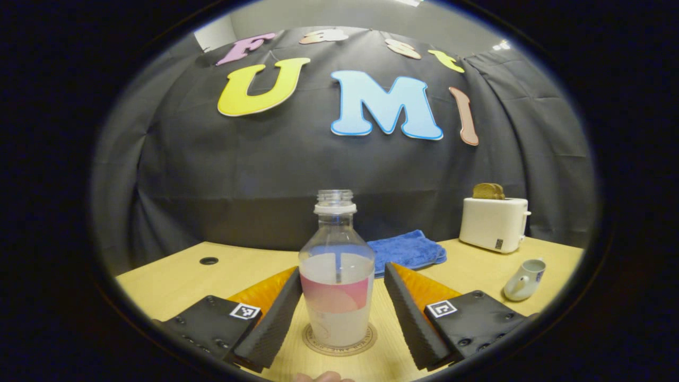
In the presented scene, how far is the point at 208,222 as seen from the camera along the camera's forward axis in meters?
0.466

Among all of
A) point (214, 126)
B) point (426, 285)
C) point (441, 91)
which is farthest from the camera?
point (441, 91)

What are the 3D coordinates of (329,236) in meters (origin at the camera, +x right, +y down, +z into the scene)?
(-0.008, 0.038, 0.126)

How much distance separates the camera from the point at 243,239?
1.591 ft

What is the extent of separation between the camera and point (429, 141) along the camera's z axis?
0.492 metres

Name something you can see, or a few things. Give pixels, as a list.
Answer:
- round coaster (339, 350)
- water bottle (336, 270)

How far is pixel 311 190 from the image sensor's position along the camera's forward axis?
1.560ft

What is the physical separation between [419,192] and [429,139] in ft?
0.692

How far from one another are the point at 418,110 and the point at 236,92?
2.226 feet

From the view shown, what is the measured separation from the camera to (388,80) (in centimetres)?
47.7

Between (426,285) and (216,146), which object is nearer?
(426,285)

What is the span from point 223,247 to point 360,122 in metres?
0.665

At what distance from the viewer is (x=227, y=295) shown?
0.731ft

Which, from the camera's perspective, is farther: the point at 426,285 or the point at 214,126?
the point at 214,126

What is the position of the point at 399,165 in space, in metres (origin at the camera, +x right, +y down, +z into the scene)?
(0.180, -0.096, 0.485)

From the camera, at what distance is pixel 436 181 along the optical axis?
0.500 meters

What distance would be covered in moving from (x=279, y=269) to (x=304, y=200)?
0.754ft

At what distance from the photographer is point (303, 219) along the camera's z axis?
485mm
